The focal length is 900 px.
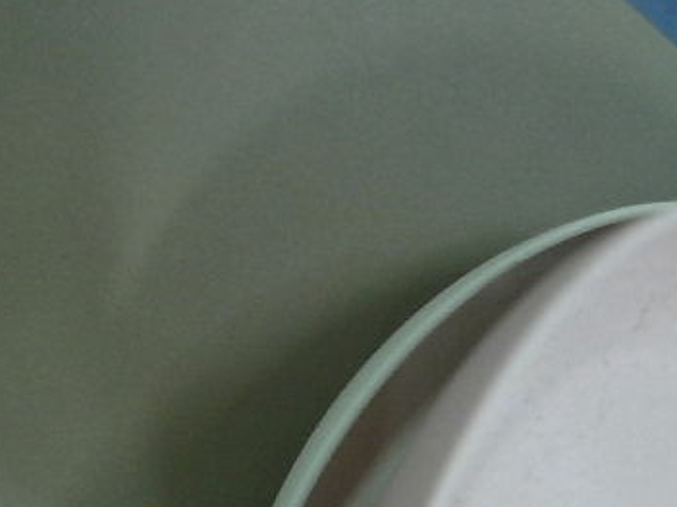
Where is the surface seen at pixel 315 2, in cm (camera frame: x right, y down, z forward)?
(-0.5, -5.3, 19.6)

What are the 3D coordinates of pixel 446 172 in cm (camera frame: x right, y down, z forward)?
(2.5, -1.9, 21.8)

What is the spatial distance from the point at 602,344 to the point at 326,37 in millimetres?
99

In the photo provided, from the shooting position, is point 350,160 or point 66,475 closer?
point 66,475

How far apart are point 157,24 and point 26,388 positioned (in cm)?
7.7

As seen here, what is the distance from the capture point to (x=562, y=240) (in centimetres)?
22.5

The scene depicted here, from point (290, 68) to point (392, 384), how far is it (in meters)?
0.074

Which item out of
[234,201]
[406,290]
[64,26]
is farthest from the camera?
[406,290]

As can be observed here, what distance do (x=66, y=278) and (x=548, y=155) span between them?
12.4 centimetres

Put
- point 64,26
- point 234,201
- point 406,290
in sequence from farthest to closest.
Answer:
point 406,290
point 234,201
point 64,26

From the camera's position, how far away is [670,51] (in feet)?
0.816

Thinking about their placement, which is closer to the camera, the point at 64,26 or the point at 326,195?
the point at 64,26

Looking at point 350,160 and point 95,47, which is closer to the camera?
point 95,47

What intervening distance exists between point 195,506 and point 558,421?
9.1 centimetres

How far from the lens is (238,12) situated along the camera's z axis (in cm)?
18.8

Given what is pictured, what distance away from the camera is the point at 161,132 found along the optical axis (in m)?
0.183

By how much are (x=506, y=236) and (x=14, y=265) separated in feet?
0.393

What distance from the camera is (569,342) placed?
21.8 cm

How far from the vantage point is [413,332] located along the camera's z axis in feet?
0.672

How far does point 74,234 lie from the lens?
0.176m

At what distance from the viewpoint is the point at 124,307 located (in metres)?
0.183

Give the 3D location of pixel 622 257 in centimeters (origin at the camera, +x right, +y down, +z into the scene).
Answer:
(6.4, 0.1, 21.1)

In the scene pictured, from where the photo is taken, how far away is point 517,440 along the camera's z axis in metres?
0.217
